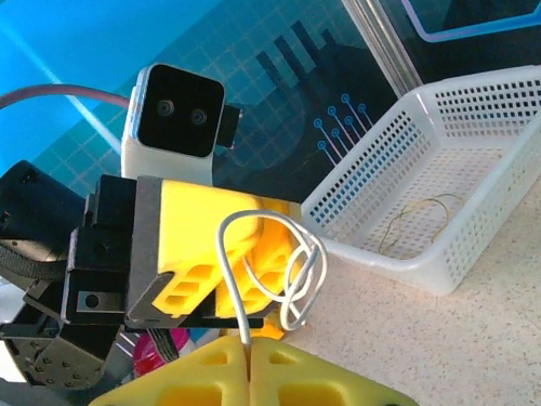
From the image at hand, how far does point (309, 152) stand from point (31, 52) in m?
0.499

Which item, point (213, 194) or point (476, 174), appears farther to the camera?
point (476, 174)

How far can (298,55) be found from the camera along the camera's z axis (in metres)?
0.769

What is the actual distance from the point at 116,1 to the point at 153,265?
629 mm

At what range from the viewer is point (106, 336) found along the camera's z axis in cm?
28.0

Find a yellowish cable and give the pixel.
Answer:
(417, 213)

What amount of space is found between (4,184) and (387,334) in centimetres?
44.5

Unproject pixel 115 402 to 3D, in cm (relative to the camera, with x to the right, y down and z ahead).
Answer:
(-2.4, 3.1, 6.4)

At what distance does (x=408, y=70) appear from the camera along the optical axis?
2.723ft

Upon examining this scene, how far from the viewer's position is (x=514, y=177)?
1.659 feet

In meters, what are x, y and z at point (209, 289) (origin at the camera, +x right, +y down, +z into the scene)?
(-0.023, 0.032, 0.155)

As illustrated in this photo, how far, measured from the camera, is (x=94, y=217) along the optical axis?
18.6 centimetres

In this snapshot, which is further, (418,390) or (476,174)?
(476,174)

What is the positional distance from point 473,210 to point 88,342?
0.380 m

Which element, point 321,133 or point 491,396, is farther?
point 321,133

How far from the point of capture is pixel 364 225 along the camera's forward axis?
0.684 m

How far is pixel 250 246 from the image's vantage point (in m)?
0.136

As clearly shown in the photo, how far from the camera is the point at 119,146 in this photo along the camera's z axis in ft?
2.306
